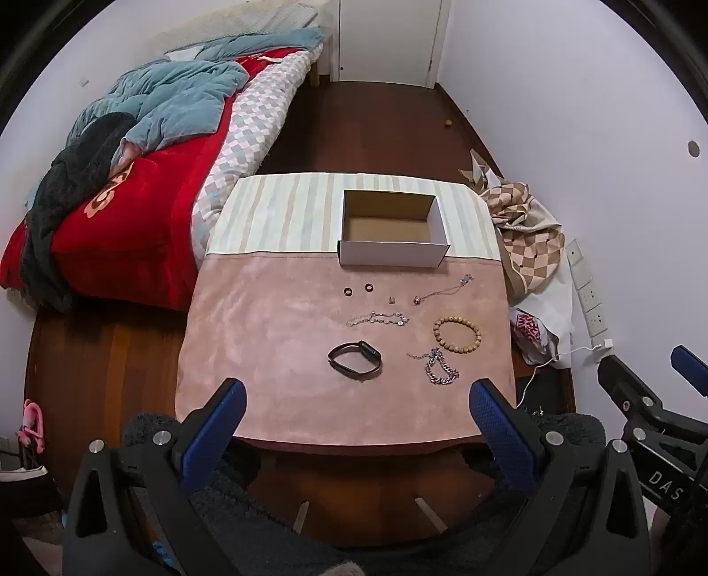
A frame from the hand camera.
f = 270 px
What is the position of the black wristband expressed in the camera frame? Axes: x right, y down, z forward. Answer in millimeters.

(13, 69, 386)

